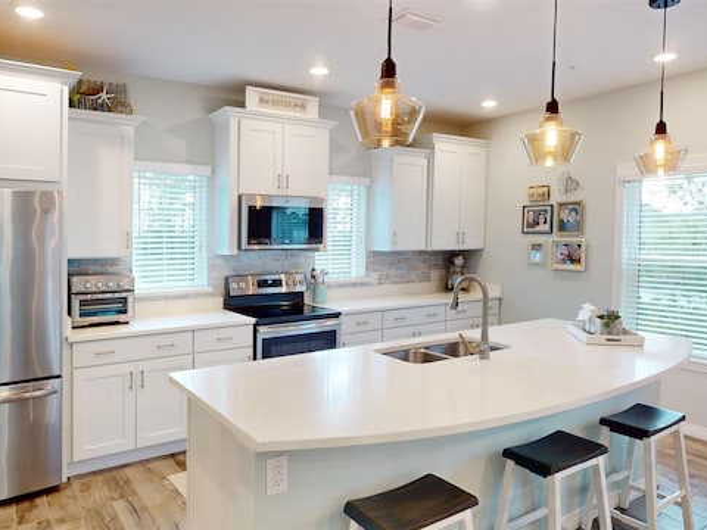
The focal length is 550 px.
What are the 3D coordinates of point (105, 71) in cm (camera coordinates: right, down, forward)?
(-177, -138, 383)

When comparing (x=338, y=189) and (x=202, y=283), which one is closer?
(x=202, y=283)

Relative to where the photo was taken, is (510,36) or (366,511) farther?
(510,36)

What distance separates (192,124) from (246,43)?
43.0 inches

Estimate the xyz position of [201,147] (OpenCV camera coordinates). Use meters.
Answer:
(-1.20, -0.92, 4.25)

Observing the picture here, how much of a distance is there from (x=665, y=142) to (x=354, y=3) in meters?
1.74

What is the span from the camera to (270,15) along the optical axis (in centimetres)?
293

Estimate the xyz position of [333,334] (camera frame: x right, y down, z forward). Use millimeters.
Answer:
(-160, 552, 4329)

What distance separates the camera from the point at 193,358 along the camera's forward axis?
3662mm

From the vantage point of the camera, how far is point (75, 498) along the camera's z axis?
306cm

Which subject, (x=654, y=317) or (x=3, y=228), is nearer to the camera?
(x=3, y=228)

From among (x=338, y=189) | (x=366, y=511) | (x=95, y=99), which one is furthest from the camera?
(x=338, y=189)

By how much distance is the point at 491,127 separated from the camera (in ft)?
18.5

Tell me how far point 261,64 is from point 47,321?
214 cm

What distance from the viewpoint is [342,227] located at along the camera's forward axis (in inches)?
206

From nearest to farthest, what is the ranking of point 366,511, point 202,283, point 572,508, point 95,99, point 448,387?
point 366,511, point 448,387, point 572,508, point 95,99, point 202,283

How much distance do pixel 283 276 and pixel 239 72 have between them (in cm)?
165

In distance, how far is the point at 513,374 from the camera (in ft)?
7.79

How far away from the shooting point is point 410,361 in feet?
9.45

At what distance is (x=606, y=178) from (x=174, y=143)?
11.5 feet

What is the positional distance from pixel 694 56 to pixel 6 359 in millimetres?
4598

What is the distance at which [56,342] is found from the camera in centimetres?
307

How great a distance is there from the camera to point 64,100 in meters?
3.11
